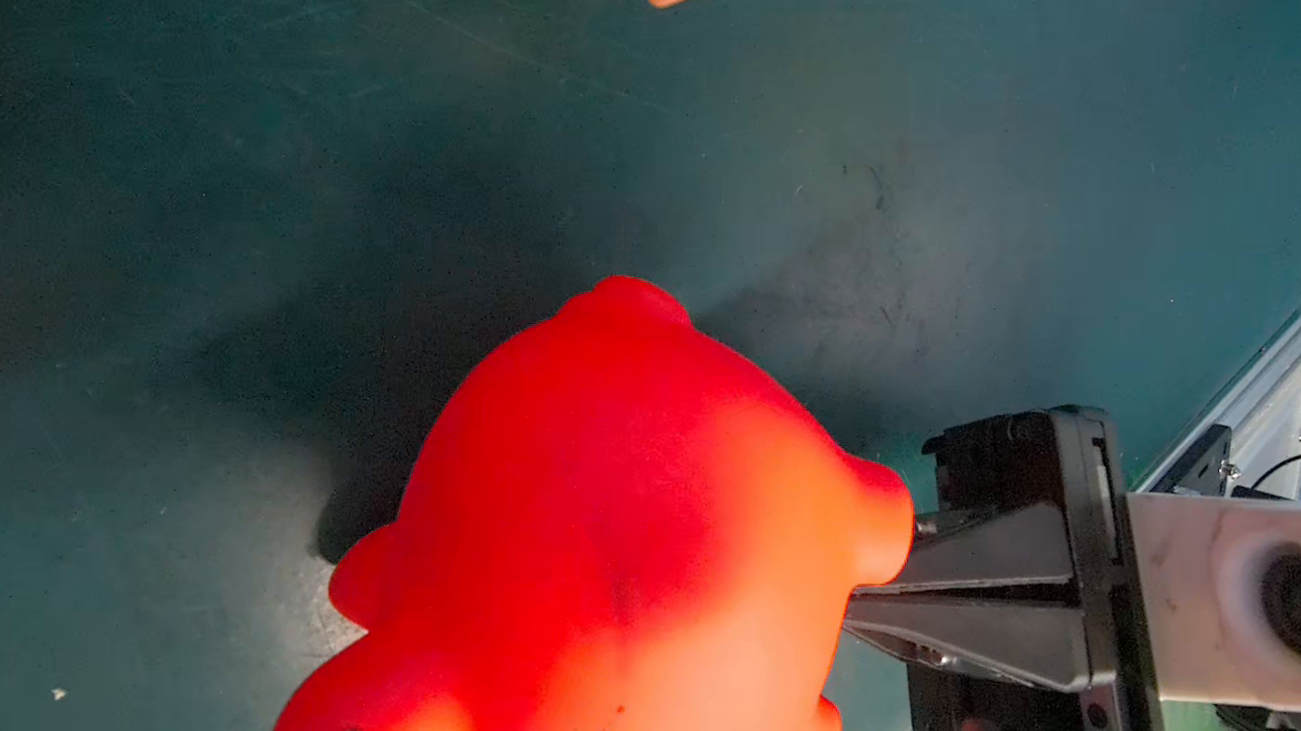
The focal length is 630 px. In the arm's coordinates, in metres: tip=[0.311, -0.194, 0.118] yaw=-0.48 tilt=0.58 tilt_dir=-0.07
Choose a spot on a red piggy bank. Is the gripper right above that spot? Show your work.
Red piggy bank: pixel (608, 581)
Spot straight below the gripper: (632, 671)
Gap right in the picture ≈ -0.001 m
Gap up in the picture ≈ 0.012 m
Picture right, in the arm's axes = (cos(yaw), sin(yaw)) = (cos(-0.48), sin(-0.48)) = (0.887, -0.462)
Picture up, in the arm's axes = (-sin(yaw), cos(yaw)) = (0.462, 0.887)
Move = gap right × picture right + gap up × picture up = -0.001 × (0.887, -0.462) + 0.012 × (0.462, 0.887) = (0.005, 0.011) m
Target = tip + move = (0.311, -0.194) + (0.005, 0.011) = (0.316, -0.183) m
Length of the move = √(0.005² + 0.011²) = 0.012 m
Lined up (within 0.02 m)? 0.012 < 0.02, so yes
